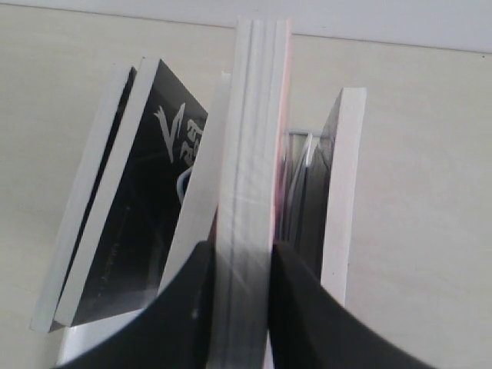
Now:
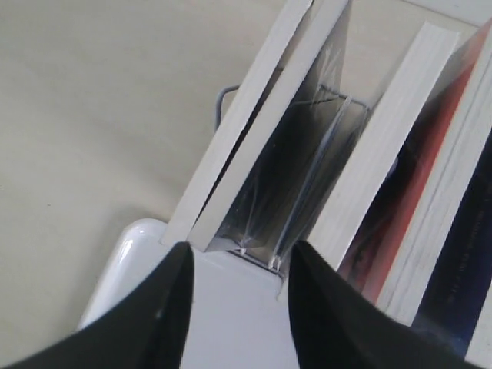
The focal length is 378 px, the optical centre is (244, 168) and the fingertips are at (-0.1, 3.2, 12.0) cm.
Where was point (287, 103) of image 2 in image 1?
[118, 180]
